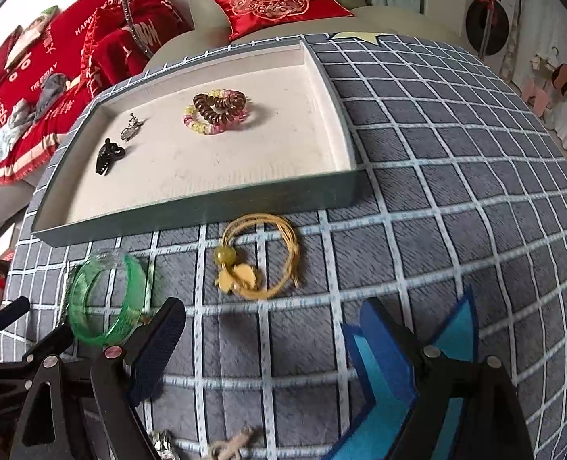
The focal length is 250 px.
- Please compute the straight-line distance between the point at [265, 427] and the point at [115, 138].
(A) 80.2 cm
(B) 50.7 cm
(C) 32.1 cm
(D) 20.3 cm
- C
- How far from the camera would you say the point at [421, 141] is?
(A) 17.3 cm
(B) 4.9 cm
(C) 9.2 cm
(D) 32.5 cm
- A
- From this vantage point, how far off is the point at [74, 296]?
(A) 6.4 cm
(B) 3.0 cm
(C) 1.4 cm
(D) 13.5 cm
- D
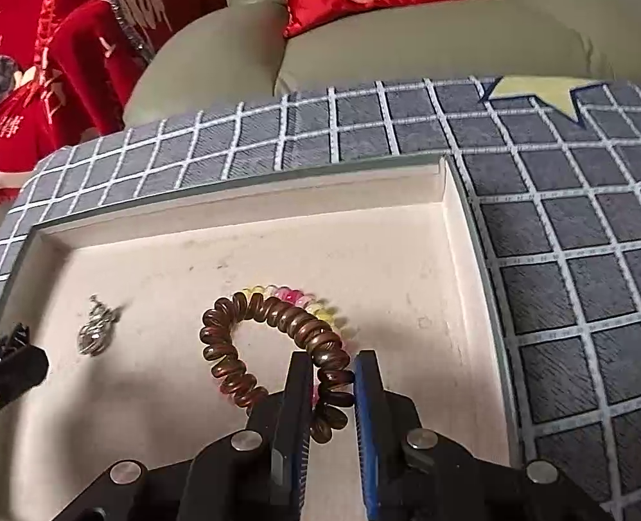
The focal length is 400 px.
- Please compute the straight-line distance between the point at [162, 477] and the point at [498, 12].
(A) 72.2 cm
(B) 116.7 cm
(C) 27.6 cm
(D) 44.6 cm
- A
- How far from the camera would you say the point at [490, 176] is?
(A) 4.9 cm
(B) 10.4 cm
(C) 22.0 cm
- C
- From this vantage point, how far off is the point at [7, 339]?
(A) 16.0 cm
(B) 9.9 cm
- A
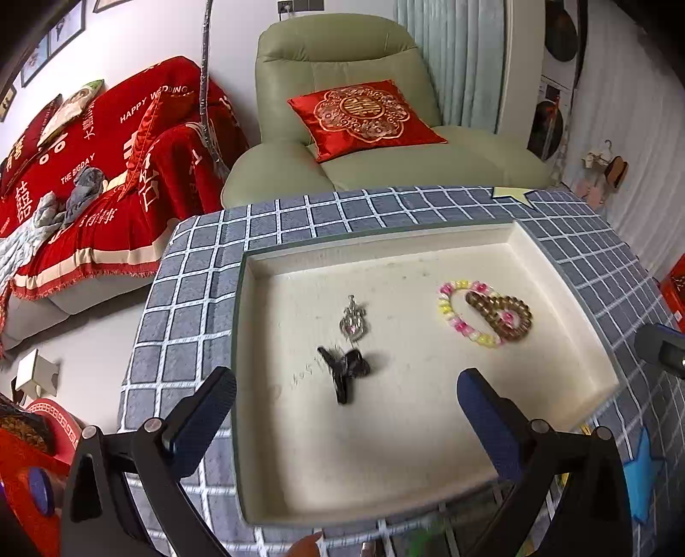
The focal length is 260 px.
- Please compute the straight-line distance between the point at [454, 182] and the point at [440, 166].
(A) 7.5 cm
(B) 4.4 cm
- A
- How far from the camera would you say the point at [440, 166] is?
(A) 38.7 cm
(B) 59.9 cm
- B
- From this vantage point, how far off is the point at [225, 452]?
(A) 39.6 cm
(B) 14.5 cm
(C) 8.8 cm
(D) 24.0 cm
- B
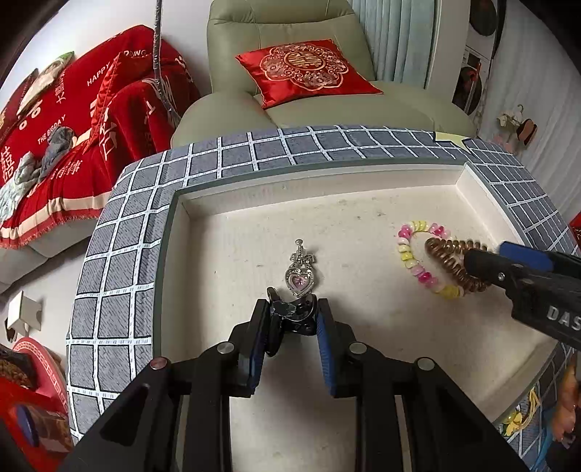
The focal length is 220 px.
- Please compute the straight-line distance between the point at [131, 400] and the point at [287, 345].
(A) 5.0 cm
(B) 9.0 cm
- B
- How far from the camera would you say the point at [361, 123] is?
(A) 30.9 cm
(B) 47.8 cm
(C) 74.0 cm
(D) 114.4 cm
- B
- From this vantage point, how far off is the point at [385, 104]?
(A) 54.4 cm
(B) 80.6 cm
- A
